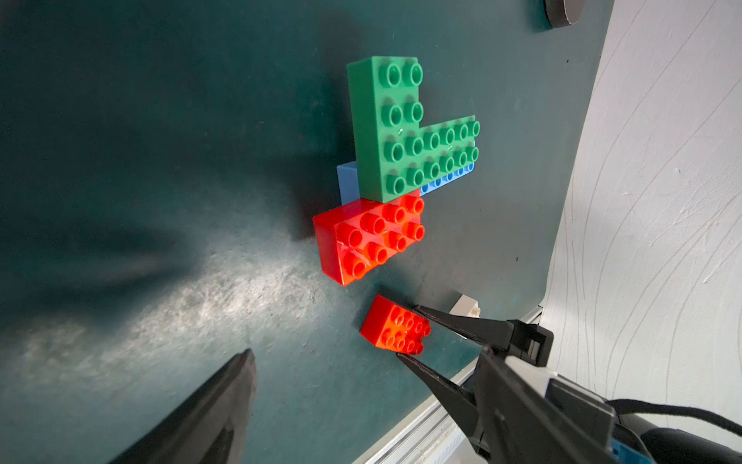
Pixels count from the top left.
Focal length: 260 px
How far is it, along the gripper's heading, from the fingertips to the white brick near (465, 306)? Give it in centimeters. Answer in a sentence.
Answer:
The gripper's remaining advance to be level with the white brick near (465, 306) is 16 cm.
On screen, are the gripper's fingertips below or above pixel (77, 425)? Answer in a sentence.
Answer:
The gripper's fingertips appear above pixel (77, 425) in the frame.
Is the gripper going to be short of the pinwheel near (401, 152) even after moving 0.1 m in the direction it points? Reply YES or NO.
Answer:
NO
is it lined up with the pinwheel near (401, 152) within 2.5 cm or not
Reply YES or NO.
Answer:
NO
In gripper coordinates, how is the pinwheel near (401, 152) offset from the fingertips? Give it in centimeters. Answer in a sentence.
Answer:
The fingertips will meet the pinwheel near (401, 152) after a gripper-frame move of 2 cm to the right, 6 cm up and 7 cm forward.
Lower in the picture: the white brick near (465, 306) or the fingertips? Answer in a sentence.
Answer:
In the picture, the fingertips appear lower than the white brick near (465, 306).
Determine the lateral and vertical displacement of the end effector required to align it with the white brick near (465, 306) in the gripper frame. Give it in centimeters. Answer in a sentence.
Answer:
Aligning the claw with the white brick near (465, 306) in the end effector's frame takes 11 cm to the right and 12 cm down.
